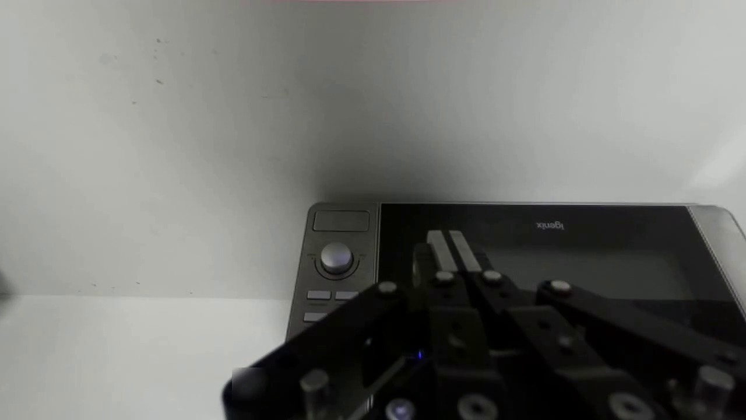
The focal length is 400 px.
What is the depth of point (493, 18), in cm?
28.2
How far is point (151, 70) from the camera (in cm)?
33.0
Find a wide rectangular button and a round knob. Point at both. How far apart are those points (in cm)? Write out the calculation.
Wide rectangular button: pixel (317, 295), depth: about 37.5 cm
Round knob: pixel (335, 252), depth: about 38.9 cm
Difference across the image: about 4.2 cm
Depth difference = 38.9 - 37.5 = 1.4 cm
Distance = sqrt(difference across the image^2 + depth difference^2) = sqrt(4.2^2 + 1.4^2) = 4.4 cm
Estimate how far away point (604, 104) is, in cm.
33.4
